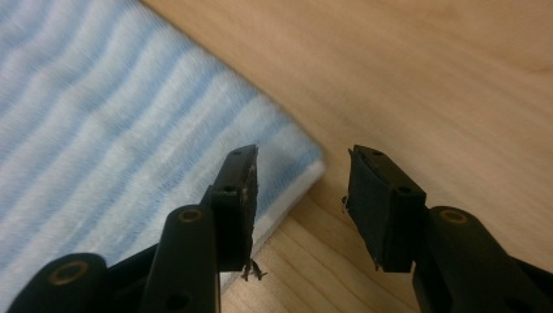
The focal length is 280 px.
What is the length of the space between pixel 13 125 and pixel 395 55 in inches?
7.68

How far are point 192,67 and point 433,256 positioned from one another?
13.0 cm

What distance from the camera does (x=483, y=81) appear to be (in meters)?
0.13

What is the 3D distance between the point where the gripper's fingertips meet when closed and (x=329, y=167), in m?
0.02

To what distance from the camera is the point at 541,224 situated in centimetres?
12.0

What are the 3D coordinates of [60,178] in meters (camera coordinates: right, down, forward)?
(-0.105, 0.010, 0.138)

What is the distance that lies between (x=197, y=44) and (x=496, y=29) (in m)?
0.15

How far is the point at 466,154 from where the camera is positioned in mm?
127

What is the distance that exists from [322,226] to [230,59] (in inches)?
3.65

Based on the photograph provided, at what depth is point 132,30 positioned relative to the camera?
0.15 meters

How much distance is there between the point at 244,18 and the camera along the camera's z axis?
0.14m

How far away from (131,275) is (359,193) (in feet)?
0.23

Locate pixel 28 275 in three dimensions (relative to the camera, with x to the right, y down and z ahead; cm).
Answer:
(-11.6, 5.5, 13.2)

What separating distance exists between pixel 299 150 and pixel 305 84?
33mm

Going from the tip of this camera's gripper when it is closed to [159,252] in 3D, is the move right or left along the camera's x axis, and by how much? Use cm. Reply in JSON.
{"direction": "left", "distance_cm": 3.3}

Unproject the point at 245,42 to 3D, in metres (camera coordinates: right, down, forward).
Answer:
(-0.015, -0.058, 0.143)

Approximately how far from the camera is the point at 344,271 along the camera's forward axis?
0.12 metres

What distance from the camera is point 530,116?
12.7cm

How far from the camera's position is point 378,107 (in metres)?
0.13

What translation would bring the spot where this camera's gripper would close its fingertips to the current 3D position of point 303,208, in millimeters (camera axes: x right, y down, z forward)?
(4, 15, 16)

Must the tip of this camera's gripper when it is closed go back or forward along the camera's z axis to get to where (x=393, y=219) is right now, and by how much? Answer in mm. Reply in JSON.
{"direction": "back", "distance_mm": 38}

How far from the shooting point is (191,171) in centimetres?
13.4
